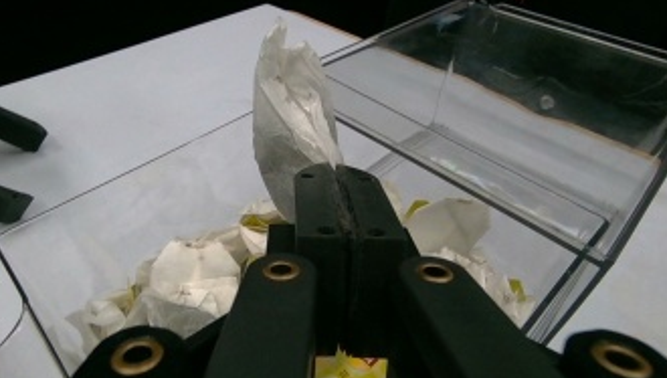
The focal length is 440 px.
What's the 3D distance pixel (532, 89) to pixel (528, 207)? Answer in inches. Round it. Number only.
3
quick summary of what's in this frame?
A black gripper is over a clear plastic box of crumpled whitish packets on a pale table, with a dark background.
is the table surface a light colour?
yes, it's whitish
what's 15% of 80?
15% of 80 is 12.
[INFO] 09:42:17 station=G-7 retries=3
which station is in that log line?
G-7
distance from camera to the bin at (516, 138)? Answer in inches. Round it. Number only.
14
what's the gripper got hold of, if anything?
a whitish crumpled packet
